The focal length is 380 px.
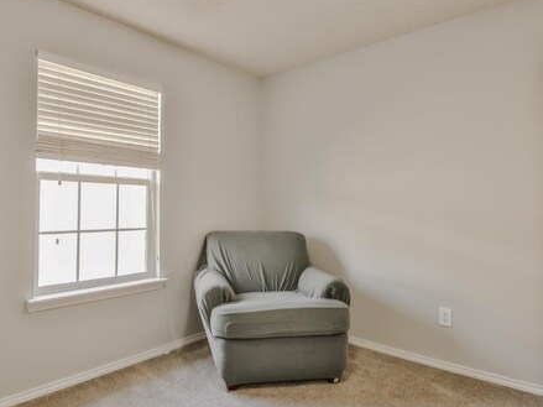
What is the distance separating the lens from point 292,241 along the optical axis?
10.2ft

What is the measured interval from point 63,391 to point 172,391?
0.63 m

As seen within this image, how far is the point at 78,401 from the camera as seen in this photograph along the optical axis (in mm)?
1982

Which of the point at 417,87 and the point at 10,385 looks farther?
the point at 417,87

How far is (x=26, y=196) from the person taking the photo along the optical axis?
77.8 inches

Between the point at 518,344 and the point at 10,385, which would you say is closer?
the point at 10,385

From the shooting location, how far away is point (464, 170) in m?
2.54

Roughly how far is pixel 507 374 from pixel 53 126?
308 cm

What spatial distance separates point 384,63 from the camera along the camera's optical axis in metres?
2.86

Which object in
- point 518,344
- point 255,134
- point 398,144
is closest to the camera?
point 518,344

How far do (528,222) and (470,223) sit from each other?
29 cm

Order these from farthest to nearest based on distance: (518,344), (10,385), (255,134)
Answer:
(255,134) > (518,344) > (10,385)

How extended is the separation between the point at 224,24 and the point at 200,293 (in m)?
1.79

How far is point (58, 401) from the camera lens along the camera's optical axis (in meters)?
1.97

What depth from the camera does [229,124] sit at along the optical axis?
326 centimetres

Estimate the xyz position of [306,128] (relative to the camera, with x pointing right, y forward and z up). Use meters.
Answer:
(0.29, 3.29, 0.66)

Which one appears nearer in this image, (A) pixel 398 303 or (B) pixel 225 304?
(B) pixel 225 304

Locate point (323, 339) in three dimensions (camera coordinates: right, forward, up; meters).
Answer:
(0.30, 2.27, -0.80)

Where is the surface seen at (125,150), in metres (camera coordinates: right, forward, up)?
(-0.99, 2.44, 0.36)

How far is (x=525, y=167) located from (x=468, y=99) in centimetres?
54

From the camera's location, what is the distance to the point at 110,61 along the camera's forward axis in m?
2.37

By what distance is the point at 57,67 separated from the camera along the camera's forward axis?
2.12 m

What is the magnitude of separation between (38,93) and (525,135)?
2846 mm
